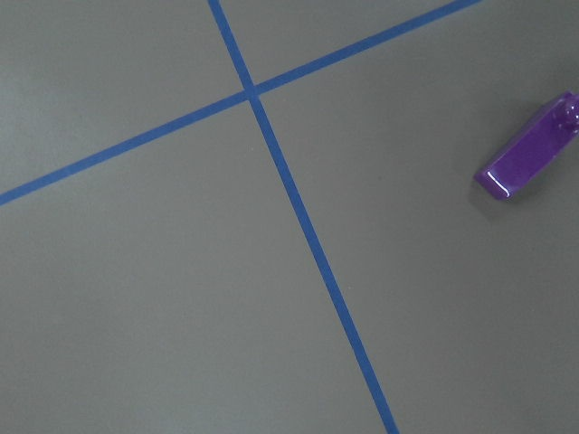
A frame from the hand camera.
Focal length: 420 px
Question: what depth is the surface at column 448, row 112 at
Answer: 38.9 centimeters, roughly.

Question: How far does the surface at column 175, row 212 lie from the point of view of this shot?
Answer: It's roughly 39.3 centimeters from the lens.

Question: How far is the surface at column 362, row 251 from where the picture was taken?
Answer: Looks like 38.3 centimeters.

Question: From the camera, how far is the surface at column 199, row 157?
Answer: Depth: 39.5 centimeters.

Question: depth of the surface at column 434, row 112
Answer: Roughly 38.9 centimeters from the viewpoint.

